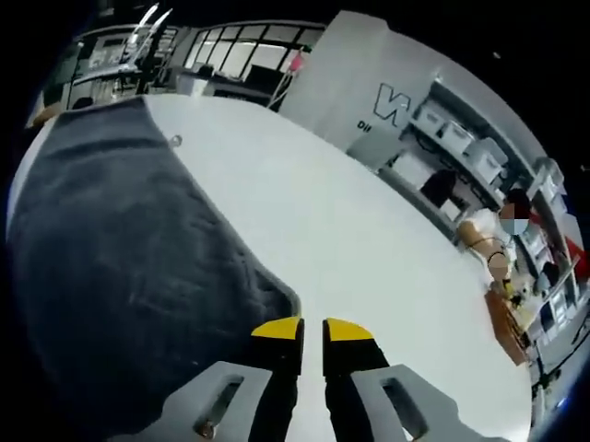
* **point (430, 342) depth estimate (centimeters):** 20.8
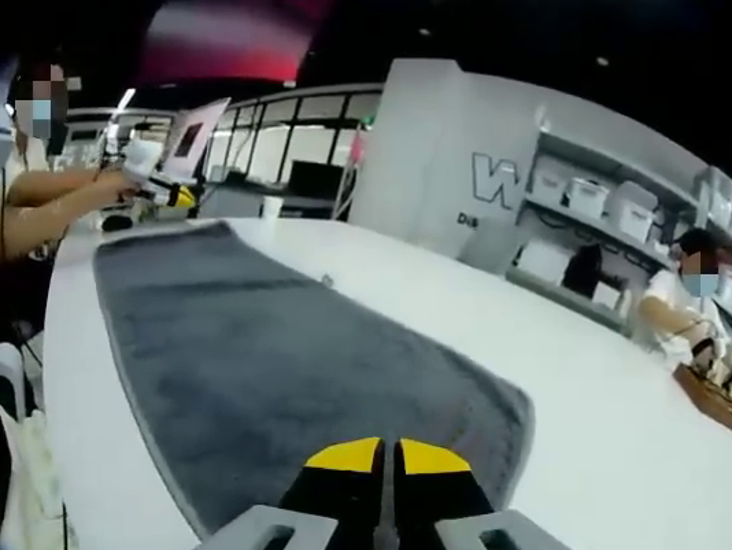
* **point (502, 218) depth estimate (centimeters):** 250.1
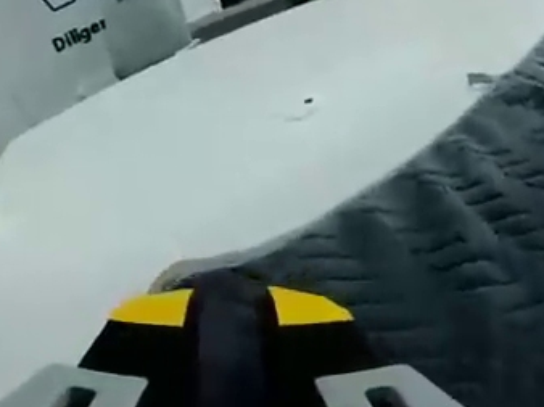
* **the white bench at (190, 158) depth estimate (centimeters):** 31.6
